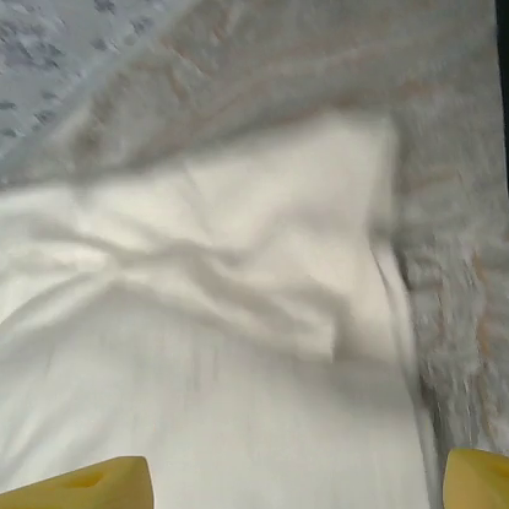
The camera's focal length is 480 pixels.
How far away is the white cloth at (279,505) from the hand's fingertips?
Answer:
The fingertips are 14.5 cm from the white cloth.
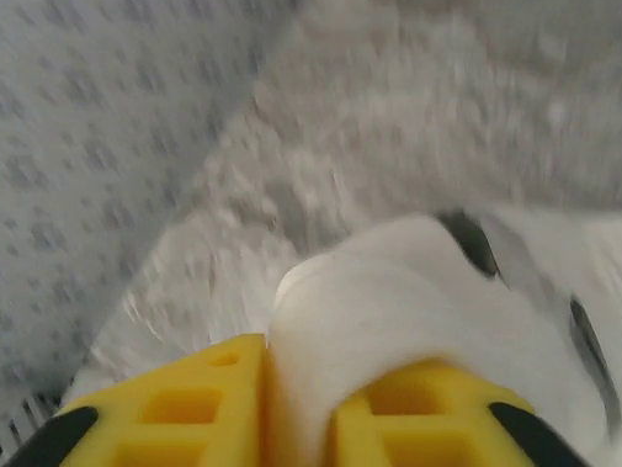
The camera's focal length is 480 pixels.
How far away is the white cloth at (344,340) from the hand's fingertips?
Answer:
The fingertips are 2.1 cm from the white cloth.
